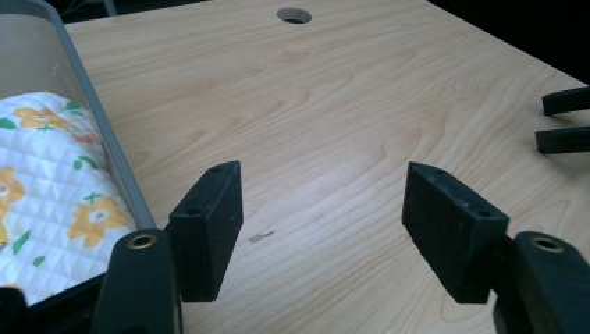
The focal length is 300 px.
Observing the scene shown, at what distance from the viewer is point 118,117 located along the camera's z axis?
0.872 ft

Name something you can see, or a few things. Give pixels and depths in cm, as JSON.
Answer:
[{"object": "bin wall", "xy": [105, 142], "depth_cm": 13.7}, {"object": "cloth", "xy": [53, 185], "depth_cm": 17.0}]

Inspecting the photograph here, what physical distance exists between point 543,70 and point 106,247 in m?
0.53

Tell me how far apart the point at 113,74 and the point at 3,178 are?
0.16m

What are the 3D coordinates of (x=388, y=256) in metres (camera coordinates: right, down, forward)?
(0.066, 0.063, 0.212)

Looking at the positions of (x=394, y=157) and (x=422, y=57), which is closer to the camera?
(x=394, y=157)

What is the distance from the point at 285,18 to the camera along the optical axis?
1.376 feet

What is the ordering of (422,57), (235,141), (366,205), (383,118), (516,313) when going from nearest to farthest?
1. (516,313)
2. (366,205)
3. (235,141)
4. (383,118)
5. (422,57)

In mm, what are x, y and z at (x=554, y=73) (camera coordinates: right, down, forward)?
(349, -127, 403)

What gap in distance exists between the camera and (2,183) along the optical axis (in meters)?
0.17

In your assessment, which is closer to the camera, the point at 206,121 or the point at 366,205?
the point at 366,205

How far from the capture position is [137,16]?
37.7 cm

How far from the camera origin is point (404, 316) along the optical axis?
188 mm

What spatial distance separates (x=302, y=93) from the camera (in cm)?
31.4

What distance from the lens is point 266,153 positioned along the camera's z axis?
25.7cm

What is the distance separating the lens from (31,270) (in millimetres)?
152

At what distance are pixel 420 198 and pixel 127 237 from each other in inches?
3.16

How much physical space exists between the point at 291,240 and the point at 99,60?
278 millimetres
